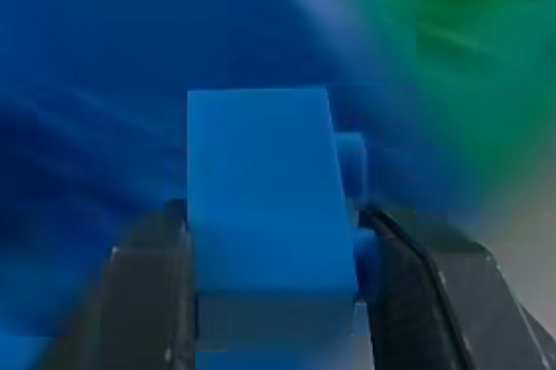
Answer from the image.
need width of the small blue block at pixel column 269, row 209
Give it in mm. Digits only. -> 19
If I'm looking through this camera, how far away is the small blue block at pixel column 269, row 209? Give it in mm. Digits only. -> 92
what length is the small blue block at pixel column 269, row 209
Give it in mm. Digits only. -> 34
